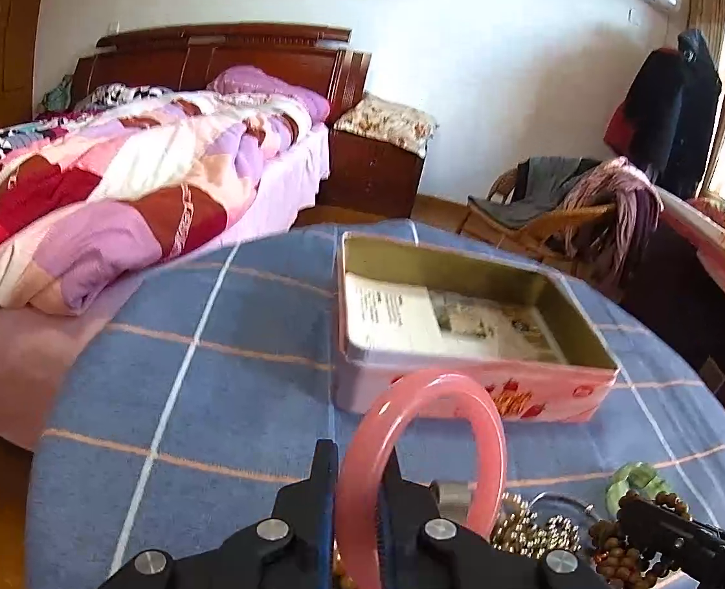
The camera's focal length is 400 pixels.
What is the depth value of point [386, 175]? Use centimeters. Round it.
216

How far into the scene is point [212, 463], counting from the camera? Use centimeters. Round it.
17

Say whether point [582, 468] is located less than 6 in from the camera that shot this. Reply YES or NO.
NO.

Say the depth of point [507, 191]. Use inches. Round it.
62

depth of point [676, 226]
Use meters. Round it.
1.20

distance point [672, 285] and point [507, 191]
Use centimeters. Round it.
80

